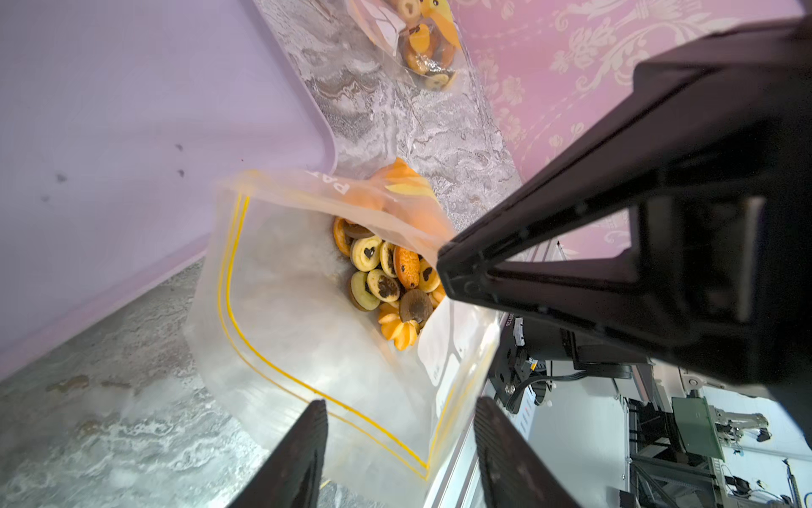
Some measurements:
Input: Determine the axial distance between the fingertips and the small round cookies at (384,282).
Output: about 130 millimeters
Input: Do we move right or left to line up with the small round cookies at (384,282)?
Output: left
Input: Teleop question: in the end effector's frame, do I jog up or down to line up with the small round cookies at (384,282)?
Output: down
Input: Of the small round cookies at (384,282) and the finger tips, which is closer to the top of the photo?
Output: the small round cookies at (384,282)
